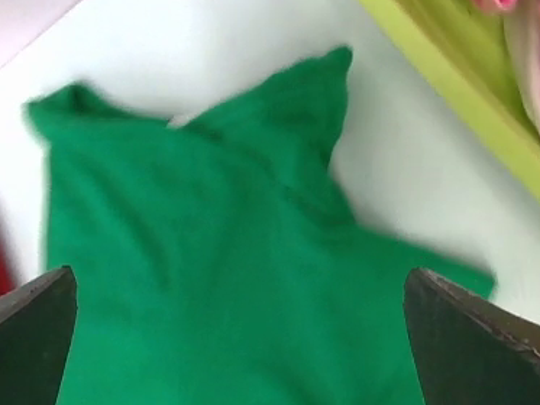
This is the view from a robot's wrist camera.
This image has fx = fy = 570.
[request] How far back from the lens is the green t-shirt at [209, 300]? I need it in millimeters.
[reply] The camera is 293 millimeters from the green t-shirt at [209, 300].
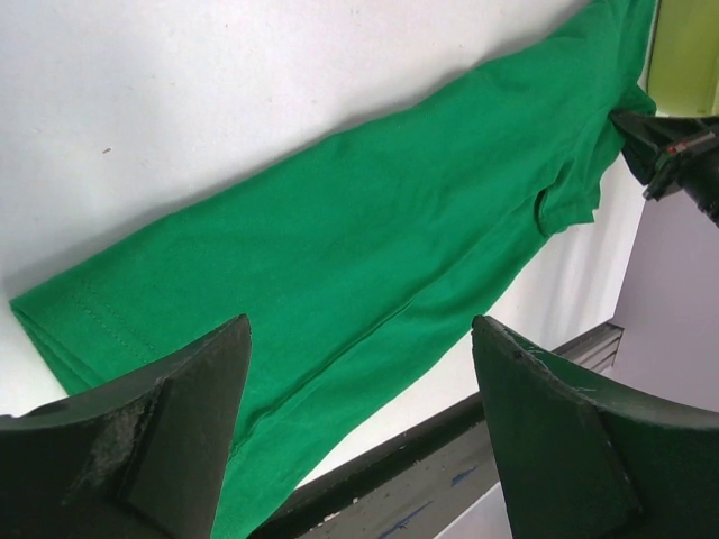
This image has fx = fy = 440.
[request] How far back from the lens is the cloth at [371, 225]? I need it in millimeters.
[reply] The camera is 270 millimeters from the cloth at [371, 225].
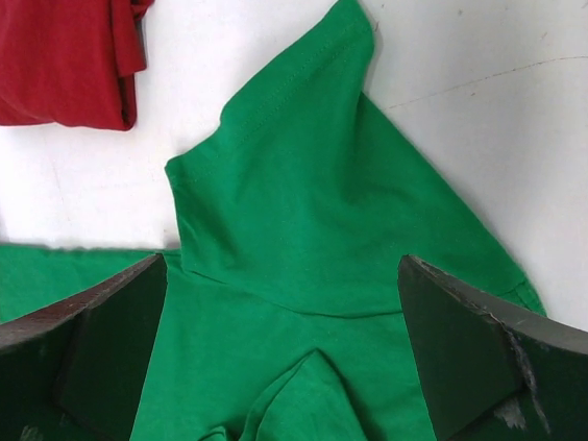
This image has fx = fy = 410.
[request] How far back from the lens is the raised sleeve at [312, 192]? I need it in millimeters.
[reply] The camera is 227 millimeters from the raised sleeve at [312, 192].
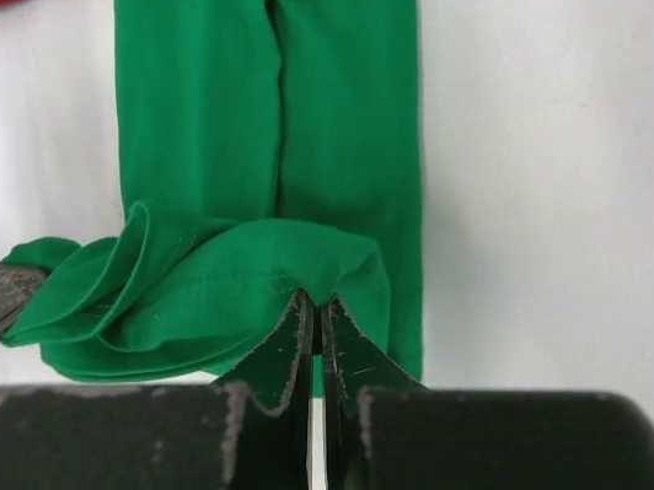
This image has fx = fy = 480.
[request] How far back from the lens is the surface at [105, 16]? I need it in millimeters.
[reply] The camera is 339 millimeters from the surface at [105, 16].
